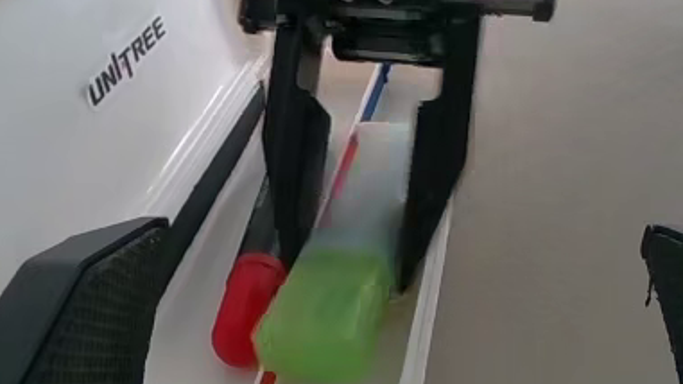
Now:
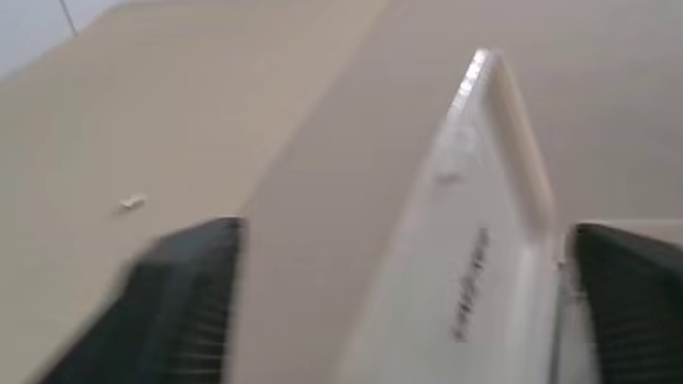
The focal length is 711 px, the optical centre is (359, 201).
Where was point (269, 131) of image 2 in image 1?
out of view
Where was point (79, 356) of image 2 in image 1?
on the gripper
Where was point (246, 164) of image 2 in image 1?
out of view
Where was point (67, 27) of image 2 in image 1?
out of view
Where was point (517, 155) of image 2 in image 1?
out of view
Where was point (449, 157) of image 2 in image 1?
out of view
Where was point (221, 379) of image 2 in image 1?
on the gripper
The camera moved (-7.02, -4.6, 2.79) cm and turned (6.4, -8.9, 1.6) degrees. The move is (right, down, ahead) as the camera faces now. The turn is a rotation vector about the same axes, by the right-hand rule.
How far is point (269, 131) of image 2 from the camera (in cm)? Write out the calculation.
In image 1: out of view, so can't triangulate
Depth ≈ 48.3 cm
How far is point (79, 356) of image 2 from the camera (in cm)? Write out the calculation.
In image 1: it moves with the camera, so can't triangulate
Depth ≈ 6.9 cm
